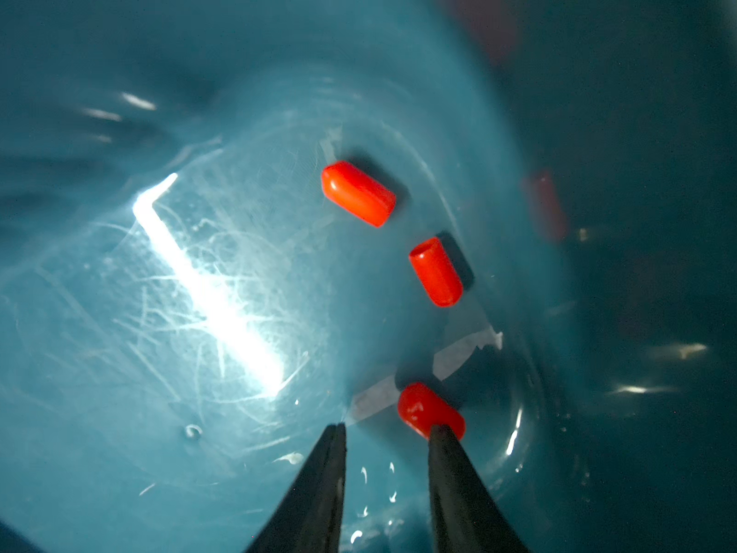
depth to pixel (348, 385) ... 102 millimeters.
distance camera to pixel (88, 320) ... 94 millimeters.
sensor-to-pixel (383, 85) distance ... 74 millimeters.
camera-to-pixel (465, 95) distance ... 74 millimeters.
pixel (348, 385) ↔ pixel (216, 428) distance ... 47 millimeters.
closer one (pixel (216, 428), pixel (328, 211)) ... Pixel (328, 211).
